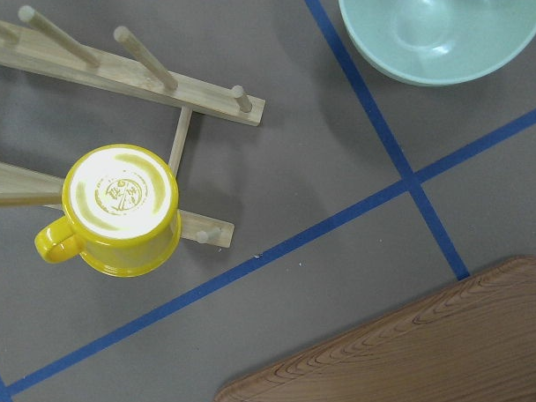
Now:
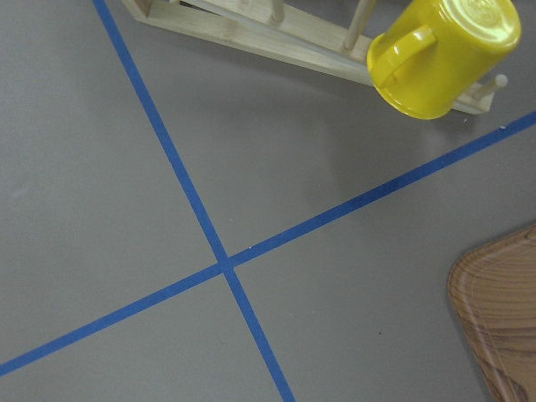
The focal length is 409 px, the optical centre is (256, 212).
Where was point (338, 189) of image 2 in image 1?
[102, 319]
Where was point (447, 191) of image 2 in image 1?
[206, 321]
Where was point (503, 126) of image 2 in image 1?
[257, 255]
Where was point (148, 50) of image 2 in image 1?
out of view
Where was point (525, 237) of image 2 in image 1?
[275, 373]
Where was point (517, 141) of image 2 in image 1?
[272, 270]
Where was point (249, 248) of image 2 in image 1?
[24, 377]
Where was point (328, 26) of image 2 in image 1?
[39, 183]
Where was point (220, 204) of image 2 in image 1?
out of view
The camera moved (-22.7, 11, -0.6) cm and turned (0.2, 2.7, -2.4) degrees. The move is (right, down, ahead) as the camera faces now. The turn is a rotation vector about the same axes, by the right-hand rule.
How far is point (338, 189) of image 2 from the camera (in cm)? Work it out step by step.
Same point in image 1: (102, 319)
Lens distortion: small
Corrected for the turn = (102, 319) rotated by (-0.2, -2.7, 2.4) degrees = (75, 316)
Disparity in x = 75 - 338 = -263 px
Pixels from centre = 75 - 256 = -181 px
Depth = (focal length · move right - pixels from centre · move ahead) / disparity = (409 · (-22.7) - (-181) · (-0.6)) / (-263) = (-9284.3 - 108.6) / (-263) = -9392.9 / (-263) = 35.7 cm
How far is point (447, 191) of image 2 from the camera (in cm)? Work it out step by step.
Same point in image 1: (206, 321)
Lens distortion: small
Corrected for the turn = (206, 321) rotated by (-0.2, -2.7, 2.4) degrees = (182, 321)
Disparity in x = 182 - 447 = -265 px
Pixels from centre = 182 - 256 = -74 px
Depth = (focal length · move right - pixels from centre · move ahead) / disparity = (409 · (-22.7) - (-74) · (-0.6)) / (-265) = (-9284.3 - 44.4) / (-265) = -9328.7 / (-265) = 35.2 cm
